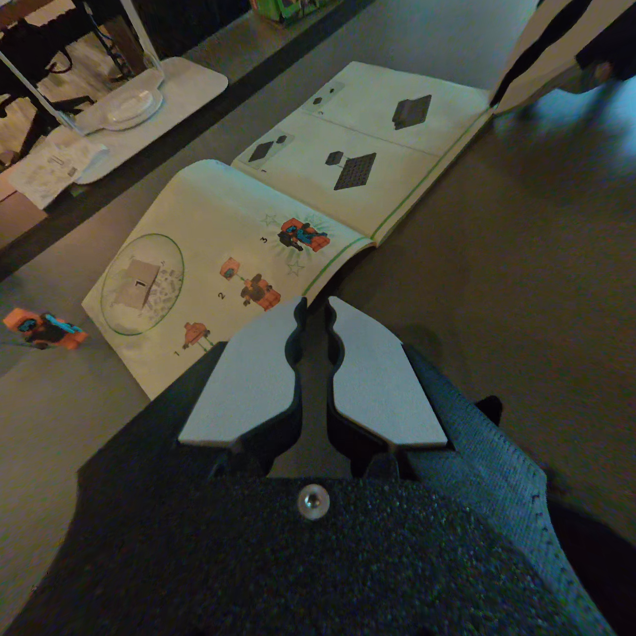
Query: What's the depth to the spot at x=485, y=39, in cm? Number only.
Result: 28.5
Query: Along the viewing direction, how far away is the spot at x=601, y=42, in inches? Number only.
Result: 6.6
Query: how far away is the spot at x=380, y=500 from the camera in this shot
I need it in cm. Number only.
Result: 4.9
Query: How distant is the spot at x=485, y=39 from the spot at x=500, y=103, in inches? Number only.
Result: 5.4
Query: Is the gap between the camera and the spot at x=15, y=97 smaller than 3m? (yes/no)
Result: Yes
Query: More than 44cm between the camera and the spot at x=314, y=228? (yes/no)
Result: No
